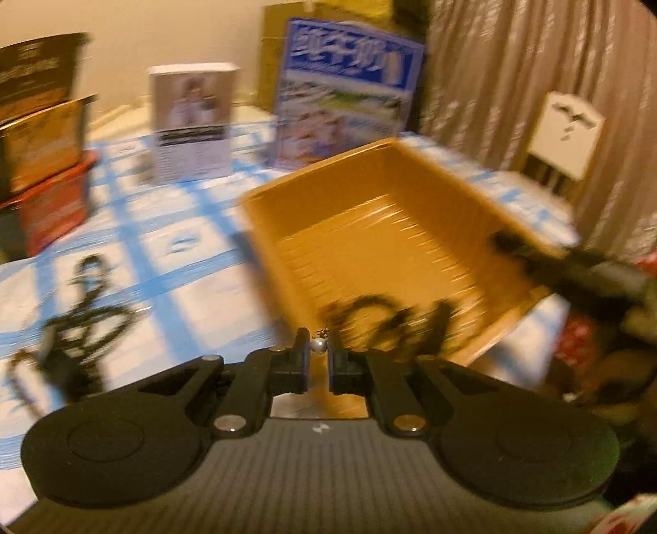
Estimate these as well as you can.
What depth would a depth sensor at the camera report for the point at (x=168, y=226)?
1: 35.0 centimetres
2: 24.0 centimetres
Answer:
1
How far from the camera would you say the point at (x=265, y=159) is?
1: 27.6 centimetres
2: 56.4 centimetres
3: 13.5 centimetres
4: 6.6 centimetres
Answer:
2
Depth reading at the point at (x=452, y=381)?
1: 7.8 centimetres
2: 1.0 centimetres
3: 4.0 centimetres
4: 2.0 centimetres
Answer:
1
distance camera the point at (x=279, y=169)
1: 16.7 centimetres
2: 29.8 centimetres
3: 53.3 centimetres
Answer:
3
The point at (x=450, y=314) nearer to the lens than the point at (x=273, y=436)?
1: No
2: Yes
Answer:
1
Estimate the distance between the camera and the point at (x=121, y=238).
1: 22.5 centimetres
2: 31.5 centimetres
Answer:
2
